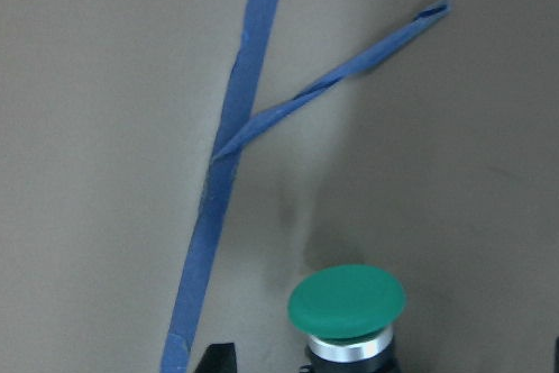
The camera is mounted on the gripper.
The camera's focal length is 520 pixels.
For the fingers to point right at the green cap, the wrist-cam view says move up.
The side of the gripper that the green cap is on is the left.
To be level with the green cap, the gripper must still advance 8 millimetres.
